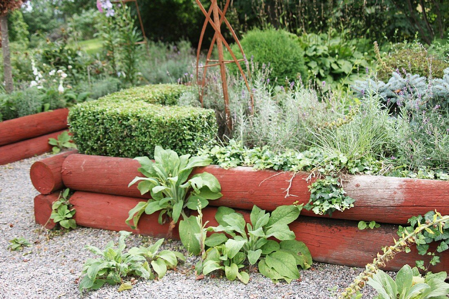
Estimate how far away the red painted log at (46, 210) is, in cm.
361.7
